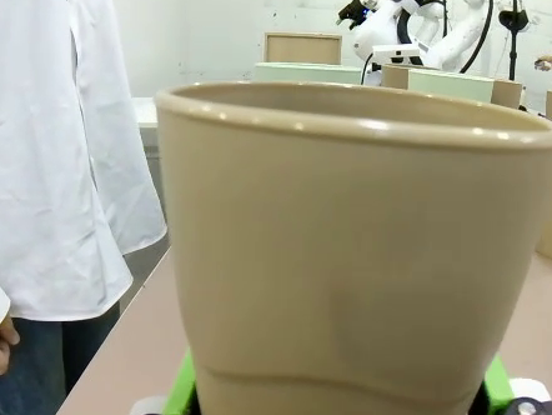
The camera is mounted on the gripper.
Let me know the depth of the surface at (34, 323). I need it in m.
Depth: 0.489 meters.
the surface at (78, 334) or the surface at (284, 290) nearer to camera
The surface at (284, 290) is closer.
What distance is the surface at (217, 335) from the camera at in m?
About 0.074 meters from the camera.
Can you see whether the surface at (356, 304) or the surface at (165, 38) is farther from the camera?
Farther: the surface at (165, 38)
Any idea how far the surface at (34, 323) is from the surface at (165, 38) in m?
Around 2.986 meters, point to point.
